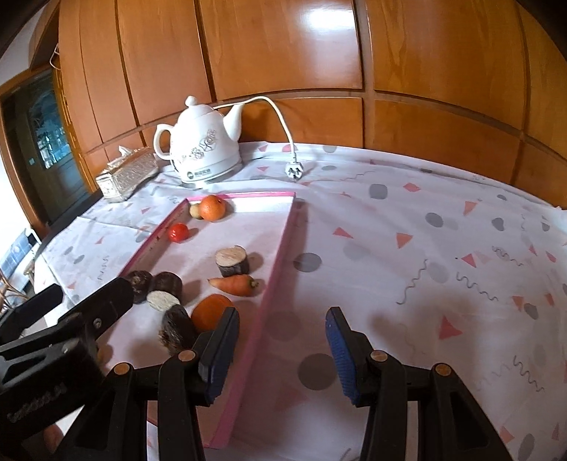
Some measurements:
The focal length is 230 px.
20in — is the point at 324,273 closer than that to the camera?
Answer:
yes
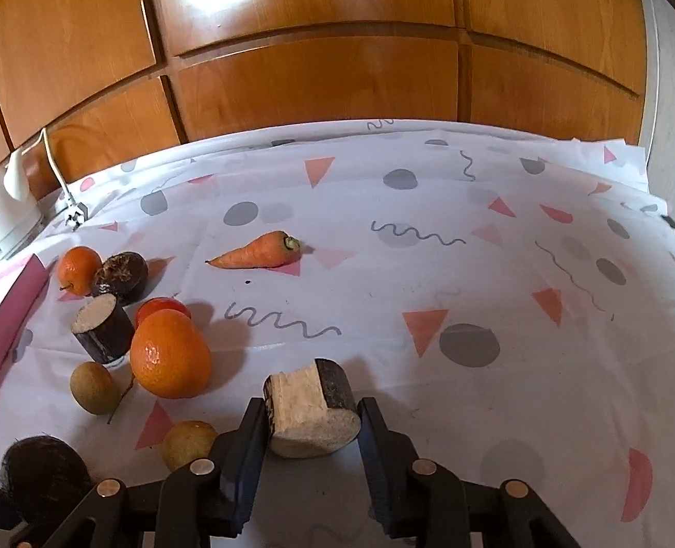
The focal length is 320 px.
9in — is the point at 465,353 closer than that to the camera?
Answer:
yes
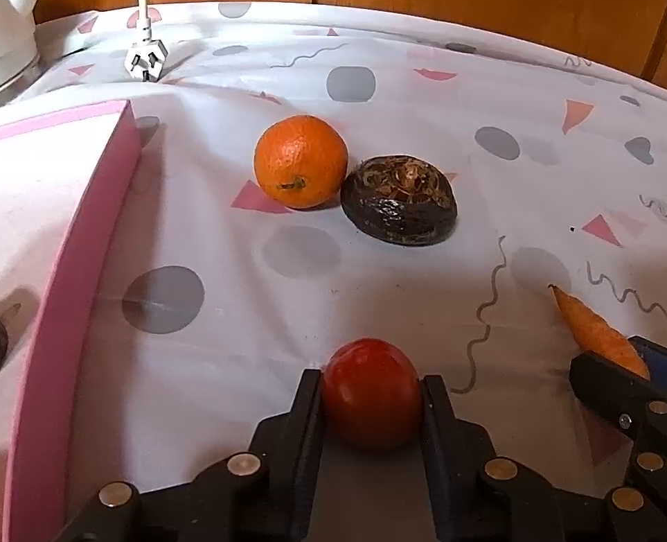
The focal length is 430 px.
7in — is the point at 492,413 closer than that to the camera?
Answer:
yes
